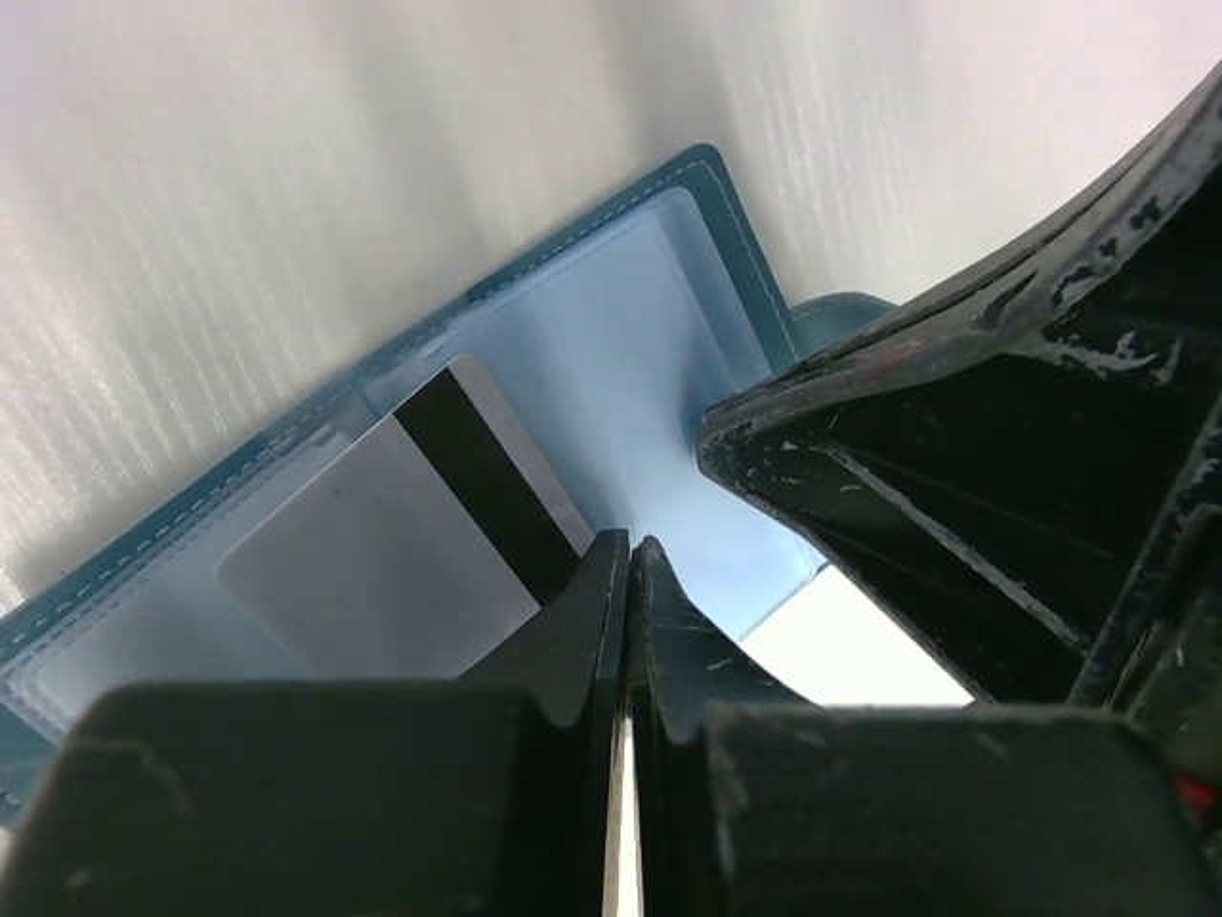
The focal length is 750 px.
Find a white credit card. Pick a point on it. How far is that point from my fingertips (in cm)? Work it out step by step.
Where the fingertips would meet: at (625, 555), depth ~ 14.9 cm
White credit card: at (440, 533), depth ~ 13.2 cm
Forward = object depth - fingertip depth = 13.2 - 14.9 = -1.7 cm
Right of the fingertips ~ -3.3 cm
Down from the fingertips ~ -0.6 cm
Distance = sqrt(forward**2 + right**2 + down**2) = sqrt((-1.7)**2 + (-3.3)**2 + (-0.6)**2) = 3.8 cm
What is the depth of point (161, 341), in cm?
11.5
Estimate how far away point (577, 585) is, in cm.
11.3
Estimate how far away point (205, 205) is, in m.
0.11
